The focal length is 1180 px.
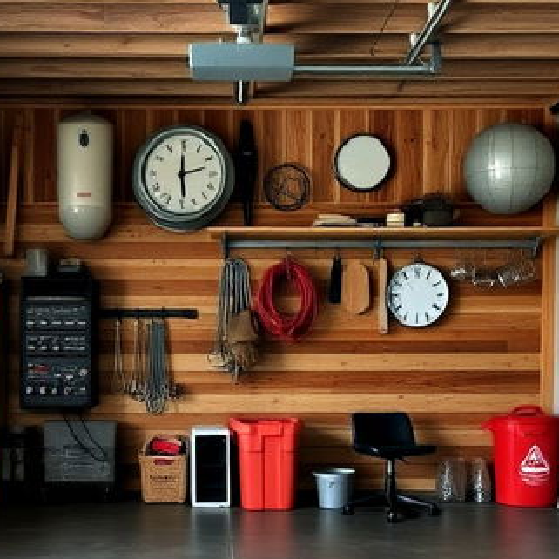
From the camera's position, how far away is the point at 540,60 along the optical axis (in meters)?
8.88

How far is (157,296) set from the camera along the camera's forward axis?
9.74 meters

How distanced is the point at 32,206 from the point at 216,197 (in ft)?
5.16

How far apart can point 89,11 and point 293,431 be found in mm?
3316

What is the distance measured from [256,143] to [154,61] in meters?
1.43

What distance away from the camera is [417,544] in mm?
7298

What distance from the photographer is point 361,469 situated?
975 centimetres

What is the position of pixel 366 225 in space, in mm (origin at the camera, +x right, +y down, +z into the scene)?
(688, -422, 9474)

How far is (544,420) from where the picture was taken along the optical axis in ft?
29.5

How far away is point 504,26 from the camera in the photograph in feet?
25.3

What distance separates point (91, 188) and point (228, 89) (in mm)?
1356

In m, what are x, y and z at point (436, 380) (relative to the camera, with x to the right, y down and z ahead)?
(1.30, 0.84, 9.81)

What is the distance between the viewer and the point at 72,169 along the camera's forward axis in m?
9.27

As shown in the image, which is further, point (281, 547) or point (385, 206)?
point (385, 206)

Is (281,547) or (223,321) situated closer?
(281,547)

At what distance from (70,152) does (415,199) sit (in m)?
2.84

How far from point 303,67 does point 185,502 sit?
3.41 m

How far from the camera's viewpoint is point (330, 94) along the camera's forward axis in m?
9.73

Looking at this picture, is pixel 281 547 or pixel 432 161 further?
pixel 432 161

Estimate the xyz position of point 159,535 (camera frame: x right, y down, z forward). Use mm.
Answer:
(-784, 1669, 7591)

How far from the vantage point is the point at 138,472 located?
31.7 feet
